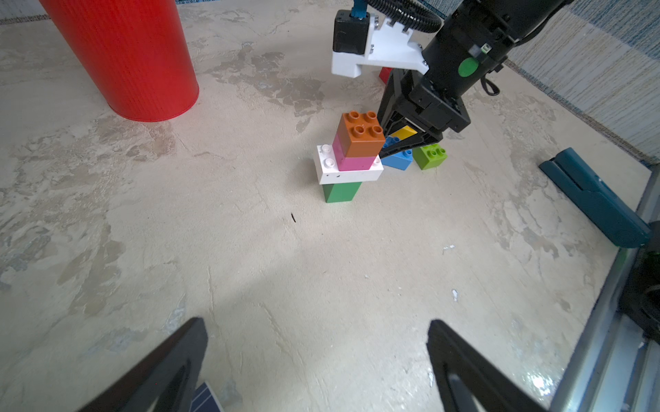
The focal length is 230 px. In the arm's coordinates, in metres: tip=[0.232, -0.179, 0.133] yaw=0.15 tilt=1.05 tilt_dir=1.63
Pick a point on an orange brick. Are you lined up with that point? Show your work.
Orange brick: pixel (360, 138)
Going straight down, the gripper lands at: (298, 344)
Offset right in the picture: about 0.037 m
Offset up in the picture: about 0.138 m
Picture right, in the arm's axes = (cos(yaw), sin(yaw)) = (cos(0.15), sin(0.15)) = (0.989, 0.149)
Picture up, in the arm's axes = (-sin(yaw), cos(yaw)) = (-0.149, 0.989)
Move = offset right * picture right + offset up * picture up = 0.037 * (0.989, 0.149) + 0.138 * (-0.149, 0.989) = (0.016, 0.142) m
New position = tip + move = (0.232, -0.179) + (0.016, 0.142) = (0.248, -0.037) m
Distance to move = sqrt(0.016^2 + 0.142^2) = 0.143 m
Lined up (within 0.02 m)? 0.143 >= 0.02, so no
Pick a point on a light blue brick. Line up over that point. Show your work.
Light blue brick: pixel (397, 160)
Going straight down, the gripper lands at: (298, 344)
Offset right in the picture: about 0.119 m
Offset up in the picture: about 0.195 m
Picture right, in the arm's axes = (cos(yaw), sin(yaw)) = (cos(0.15), sin(0.15)) = (0.989, 0.149)
Picture up, in the arm's axes = (-sin(yaw), cos(yaw)) = (-0.149, 0.989)
Move = offset right * picture right + offset up * picture up = 0.119 * (0.989, 0.149) + 0.195 * (-0.149, 0.989) = (0.089, 0.211) m
New position = tip + move = (0.232, -0.179) + (0.089, 0.211) = (0.321, 0.032) m
Distance to move = sqrt(0.089^2 + 0.211^2) = 0.229 m
Lined up already (within 0.02 m)? 0.229 >= 0.02, so no
